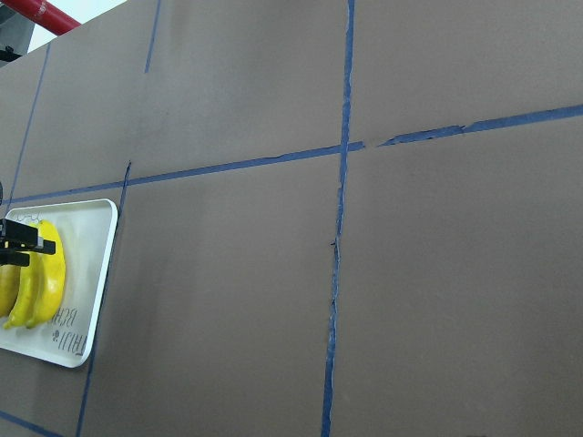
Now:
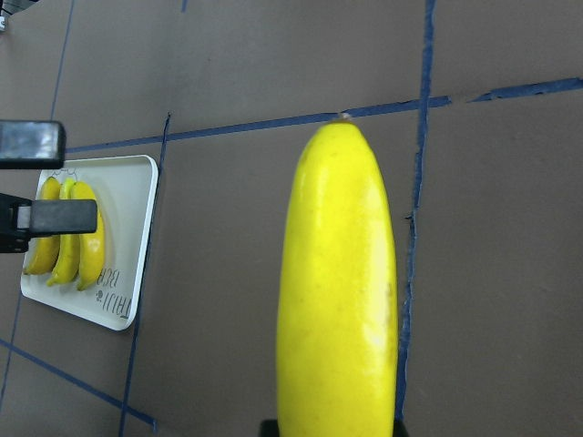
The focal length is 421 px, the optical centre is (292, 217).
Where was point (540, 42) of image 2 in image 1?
[429, 98]
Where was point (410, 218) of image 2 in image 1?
[334, 244]
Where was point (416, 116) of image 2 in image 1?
[338, 158]
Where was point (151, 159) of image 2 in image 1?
[112, 203]
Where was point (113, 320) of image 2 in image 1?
[68, 357]
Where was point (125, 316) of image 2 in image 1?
[80, 353]
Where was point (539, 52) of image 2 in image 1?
[429, 106]
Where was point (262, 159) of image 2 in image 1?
[212, 199]
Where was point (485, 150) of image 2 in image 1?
[392, 185]
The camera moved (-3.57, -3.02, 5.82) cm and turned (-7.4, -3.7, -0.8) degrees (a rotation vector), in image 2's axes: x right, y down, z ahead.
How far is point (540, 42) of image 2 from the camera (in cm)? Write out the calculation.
Match in image 1: (429, 98)
Lens distortion: small
Without the rotation = (429, 98) rotated by (7.4, 3.7, 0.8) degrees = (469, 35)
Shift in x = 469 - 540 = -71 px
Pixels from centre = 469 - 292 = 177 px
Depth = (focal length * move right - pixels from centre * move ahead) / shift = (421 * (-3.57) - 177 * 5.82) / (-71) = (-1502.97 - 1030.14) / (-71) = -2533.11 / (-71) = 35.7 cm
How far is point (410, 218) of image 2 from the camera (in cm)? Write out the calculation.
Match in image 1: (334, 244)
Lens distortion: small
Without the rotation = (334, 244) rotated by (7.4, 3.7, 0.8) degrees = (362, 190)
Shift in x = 362 - 410 = -48 px
Pixels from centre = 362 - 292 = 70 px
Depth = (focal length * move right - pixels from centre * move ahead) / shift = (421 * (-3.57) - 70 * 5.82) / (-48) = (-1502.97 - 407.4) / (-48) = -1910.37 / (-48) = 39.8 cm
